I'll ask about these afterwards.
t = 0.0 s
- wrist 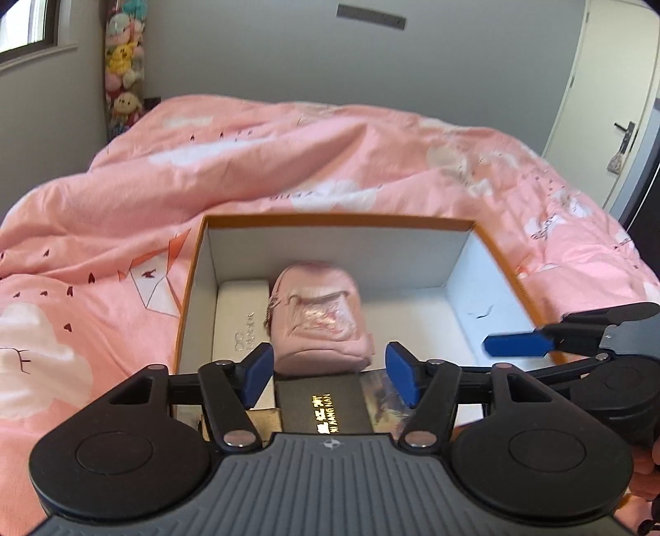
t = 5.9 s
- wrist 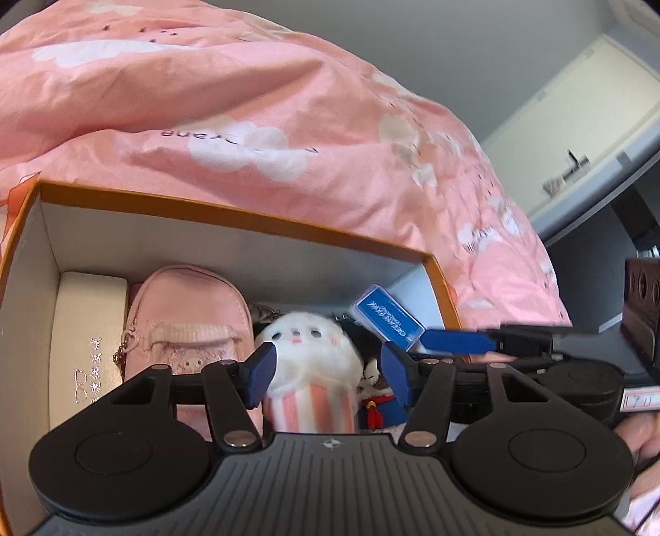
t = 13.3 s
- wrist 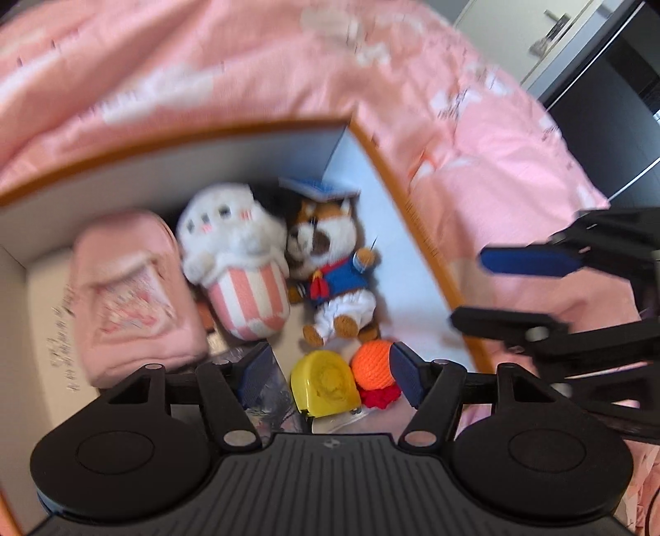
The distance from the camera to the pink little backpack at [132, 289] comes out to 16.6 centimetres.
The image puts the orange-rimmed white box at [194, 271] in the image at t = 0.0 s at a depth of 22.6 centimetres.
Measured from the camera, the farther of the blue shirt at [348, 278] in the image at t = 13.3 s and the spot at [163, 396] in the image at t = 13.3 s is the blue shirt at [348, 278] in the image at t = 13.3 s.
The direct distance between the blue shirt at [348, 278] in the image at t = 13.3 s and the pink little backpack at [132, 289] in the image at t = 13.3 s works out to 15.3 centimetres.
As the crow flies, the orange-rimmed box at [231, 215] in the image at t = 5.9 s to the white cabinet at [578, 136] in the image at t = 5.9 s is 244.4 centimetres.
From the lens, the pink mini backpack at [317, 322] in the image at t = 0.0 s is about 27.1 centimetres away.
